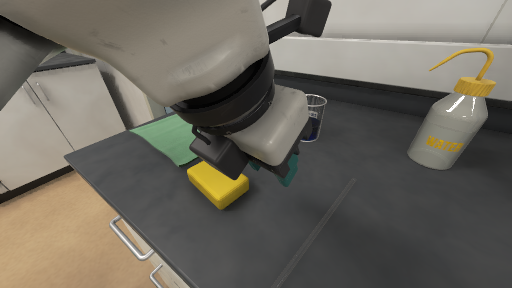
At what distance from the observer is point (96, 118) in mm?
1634

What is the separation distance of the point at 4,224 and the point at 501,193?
2.320 m

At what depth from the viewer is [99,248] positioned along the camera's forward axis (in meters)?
1.100

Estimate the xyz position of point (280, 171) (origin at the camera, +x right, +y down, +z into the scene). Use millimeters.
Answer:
(17, 19, 132)

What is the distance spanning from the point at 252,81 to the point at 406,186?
374 mm

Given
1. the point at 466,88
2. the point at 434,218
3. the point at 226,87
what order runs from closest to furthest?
1. the point at 226,87
2. the point at 434,218
3. the point at 466,88

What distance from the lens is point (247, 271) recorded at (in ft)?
0.734

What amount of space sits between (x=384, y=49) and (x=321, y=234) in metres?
0.524

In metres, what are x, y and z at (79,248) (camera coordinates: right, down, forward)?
(-1.040, 0.616, 1.102)

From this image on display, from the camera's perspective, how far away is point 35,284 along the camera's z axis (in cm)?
95.4

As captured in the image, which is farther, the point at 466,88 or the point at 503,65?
the point at 503,65

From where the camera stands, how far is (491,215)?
28.2cm

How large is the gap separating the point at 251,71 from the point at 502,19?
664 millimetres

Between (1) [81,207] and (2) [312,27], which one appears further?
(1) [81,207]

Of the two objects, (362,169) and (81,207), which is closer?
(362,169)

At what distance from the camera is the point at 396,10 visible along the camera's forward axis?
492 mm

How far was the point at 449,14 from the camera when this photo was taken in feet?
1.463

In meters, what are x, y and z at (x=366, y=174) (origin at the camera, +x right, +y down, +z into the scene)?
(0.212, 0.058, 0.358)

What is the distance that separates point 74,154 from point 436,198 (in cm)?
72.3

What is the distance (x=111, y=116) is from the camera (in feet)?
5.653

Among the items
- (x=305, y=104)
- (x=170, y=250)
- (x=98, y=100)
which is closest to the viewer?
(x=305, y=104)

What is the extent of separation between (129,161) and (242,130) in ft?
1.277

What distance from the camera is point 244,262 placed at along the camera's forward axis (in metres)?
0.232
